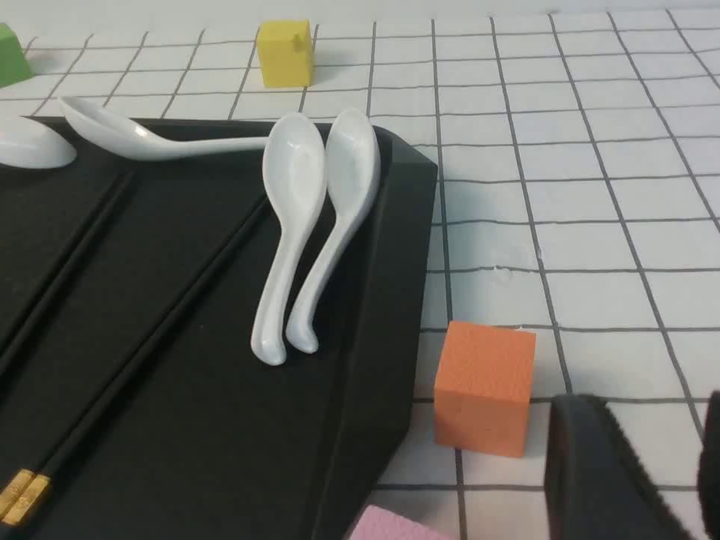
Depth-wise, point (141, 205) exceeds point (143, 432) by 11.9cm.
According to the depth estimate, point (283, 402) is 28.4cm from the camera.
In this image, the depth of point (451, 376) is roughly 24.7cm.
